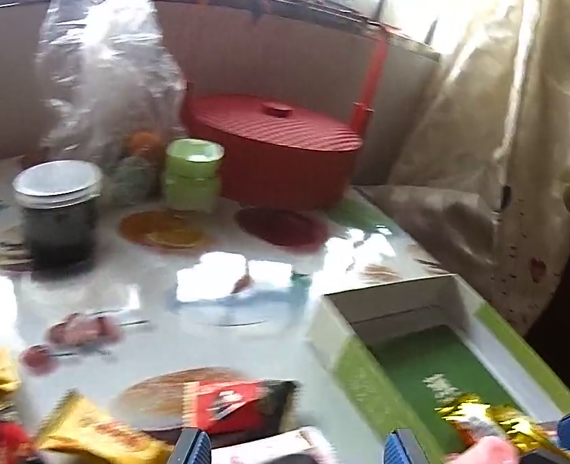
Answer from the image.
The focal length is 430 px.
[INFO] distance between the surface at <136, 433> and the surface at <422, 203> (mm): 616
[INFO] distance from camera to the surface at <471, 338> (mm): 330
[INFO] the surface at <203, 182>/the surface at <246, 382> farther from lens: surface at <203, 182>
[INFO] sensor-to-surface at <113, 320> distance (mm): 267
[INFO] distant one of the surface at <283, 241>, the surface at <136, 433>: surface at <283, 241>
